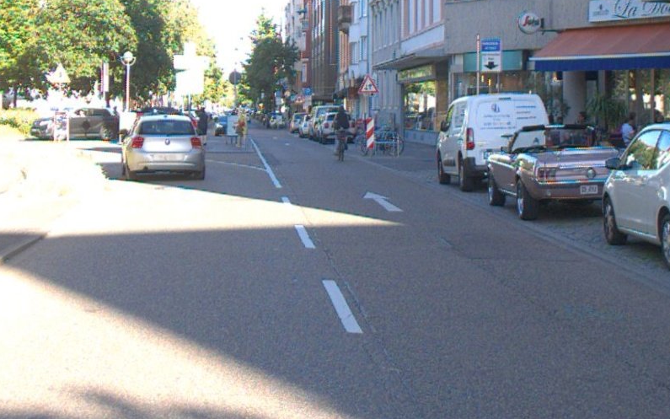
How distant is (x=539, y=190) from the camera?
20068mm

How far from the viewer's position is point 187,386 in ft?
25.1

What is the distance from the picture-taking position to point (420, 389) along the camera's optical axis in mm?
7778

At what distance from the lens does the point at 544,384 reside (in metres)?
8.12

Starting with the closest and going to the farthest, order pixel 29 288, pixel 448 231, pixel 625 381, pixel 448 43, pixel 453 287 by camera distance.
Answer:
pixel 625 381 < pixel 29 288 < pixel 453 287 < pixel 448 231 < pixel 448 43

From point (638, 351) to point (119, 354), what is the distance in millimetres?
3508

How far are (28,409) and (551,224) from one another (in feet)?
43.1

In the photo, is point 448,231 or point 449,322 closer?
point 449,322

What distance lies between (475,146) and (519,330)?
1663cm

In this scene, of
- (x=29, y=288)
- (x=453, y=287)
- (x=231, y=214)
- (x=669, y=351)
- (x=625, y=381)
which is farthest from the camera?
(x=231, y=214)

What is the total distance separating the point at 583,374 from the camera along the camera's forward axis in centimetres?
851

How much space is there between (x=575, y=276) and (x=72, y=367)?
6537mm

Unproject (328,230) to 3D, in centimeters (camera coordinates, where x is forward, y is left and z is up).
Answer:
(1769, 9, -26)

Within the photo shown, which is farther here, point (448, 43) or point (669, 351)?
point (448, 43)

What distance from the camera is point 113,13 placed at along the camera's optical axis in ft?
232

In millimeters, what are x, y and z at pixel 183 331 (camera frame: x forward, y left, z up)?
(9512, 1055, -807)

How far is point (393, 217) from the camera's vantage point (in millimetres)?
19994

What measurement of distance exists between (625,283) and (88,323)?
18.1ft

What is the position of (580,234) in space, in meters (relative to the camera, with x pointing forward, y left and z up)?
(17.67, -3.13, -0.30)

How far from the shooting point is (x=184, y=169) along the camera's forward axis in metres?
29.8

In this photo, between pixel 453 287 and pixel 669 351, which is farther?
pixel 453 287

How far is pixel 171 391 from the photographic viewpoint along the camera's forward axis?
7509 mm

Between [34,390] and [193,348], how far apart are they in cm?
161
